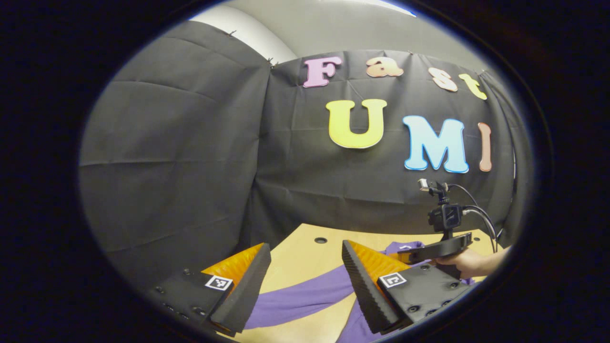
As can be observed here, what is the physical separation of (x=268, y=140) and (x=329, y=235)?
82.6 centimetres

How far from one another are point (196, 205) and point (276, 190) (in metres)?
0.53

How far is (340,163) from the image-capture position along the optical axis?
0.82 metres

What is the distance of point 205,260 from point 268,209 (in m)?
0.61

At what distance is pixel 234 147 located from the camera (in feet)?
3.01

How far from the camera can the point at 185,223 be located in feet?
1.87

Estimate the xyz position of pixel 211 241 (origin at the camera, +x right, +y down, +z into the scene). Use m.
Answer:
(-0.557, 0.450, 0.705)

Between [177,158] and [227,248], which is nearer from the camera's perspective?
[177,158]

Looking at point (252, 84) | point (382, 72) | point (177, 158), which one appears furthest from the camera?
point (252, 84)

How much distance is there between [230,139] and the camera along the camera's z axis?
0.89 meters

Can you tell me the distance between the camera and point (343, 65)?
862 millimetres

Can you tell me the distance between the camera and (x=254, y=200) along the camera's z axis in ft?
3.58

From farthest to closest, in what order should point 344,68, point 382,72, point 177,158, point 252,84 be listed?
point 252,84, point 344,68, point 382,72, point 177,158

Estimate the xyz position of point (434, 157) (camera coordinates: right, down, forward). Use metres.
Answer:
(0.651, -0.097, 0.551)

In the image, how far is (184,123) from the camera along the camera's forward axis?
1.871 feet

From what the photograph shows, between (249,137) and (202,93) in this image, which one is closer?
(202,93)

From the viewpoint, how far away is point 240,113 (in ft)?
3.08

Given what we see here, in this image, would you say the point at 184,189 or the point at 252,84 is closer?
the point at 184,189

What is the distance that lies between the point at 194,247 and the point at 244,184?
603 millimetres

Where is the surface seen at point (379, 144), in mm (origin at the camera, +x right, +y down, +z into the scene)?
(394, -186, 724)

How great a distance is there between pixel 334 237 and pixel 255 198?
687 millimetres

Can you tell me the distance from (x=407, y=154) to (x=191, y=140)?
3.700 feet

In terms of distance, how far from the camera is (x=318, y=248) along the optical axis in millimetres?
546
